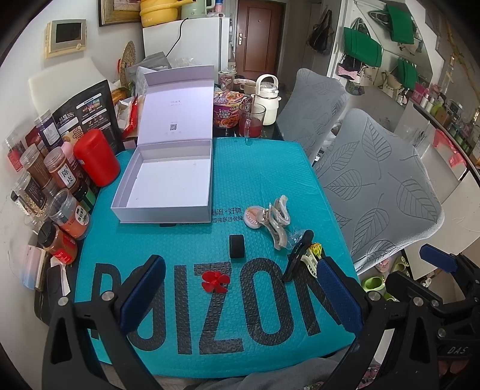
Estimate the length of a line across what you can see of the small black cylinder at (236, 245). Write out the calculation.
Real size ≈ 4.5 cm
Endpoints: (236, 234), (237, 258)
Apparent size = √((237 - 236)² + (258 - 234)²) = 24 px
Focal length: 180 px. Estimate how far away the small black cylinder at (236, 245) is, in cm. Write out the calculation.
Depth = focal length × real size / apparent size = 180 × 4.5 / 24 = 33.8 cm
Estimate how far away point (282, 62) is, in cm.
284.1
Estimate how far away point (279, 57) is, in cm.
281.2
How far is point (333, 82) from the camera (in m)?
0.65
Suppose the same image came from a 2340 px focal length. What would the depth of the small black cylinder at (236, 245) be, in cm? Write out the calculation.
Depth = focal length × real size / apparent size = 2340 × 4.5 / 24 = 438.8 cm
